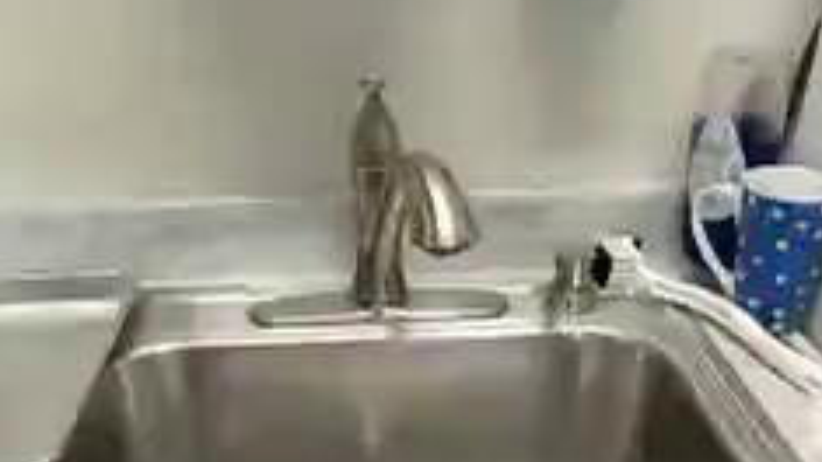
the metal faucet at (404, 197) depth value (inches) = 25
